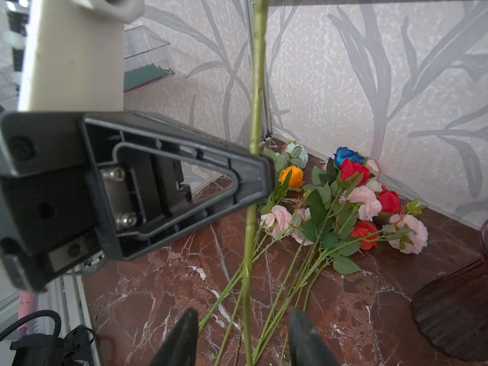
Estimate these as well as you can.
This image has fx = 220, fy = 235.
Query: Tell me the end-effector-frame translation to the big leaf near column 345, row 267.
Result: right by 21.7 cm, then down by 23.4 cm, then forward by 26.4 cm
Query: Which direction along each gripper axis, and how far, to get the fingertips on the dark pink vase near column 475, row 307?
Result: right by 28.6 cm, then down by 14.3 cm, then forward by 11.0 cm
